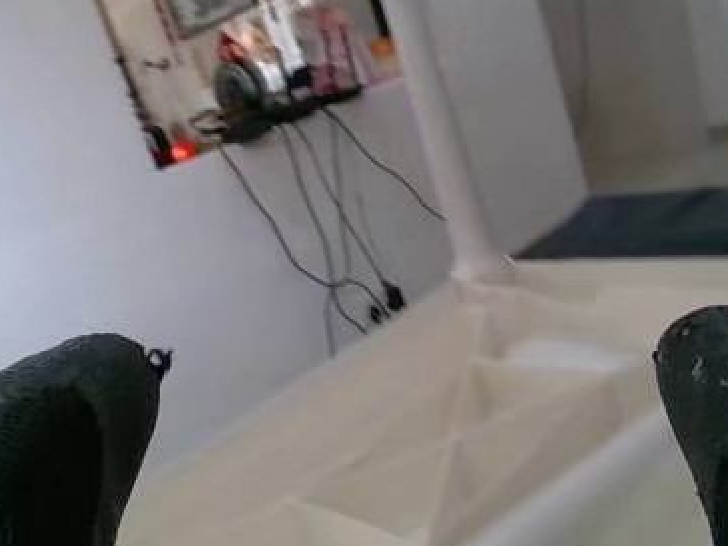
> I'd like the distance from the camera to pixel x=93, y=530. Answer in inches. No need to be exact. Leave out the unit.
3
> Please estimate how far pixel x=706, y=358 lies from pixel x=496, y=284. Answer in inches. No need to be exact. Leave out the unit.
22
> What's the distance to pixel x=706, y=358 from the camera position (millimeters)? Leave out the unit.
90
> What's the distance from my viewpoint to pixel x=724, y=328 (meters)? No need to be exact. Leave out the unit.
0.09
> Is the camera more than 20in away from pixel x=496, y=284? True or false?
True.
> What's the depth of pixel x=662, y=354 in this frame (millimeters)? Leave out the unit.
101
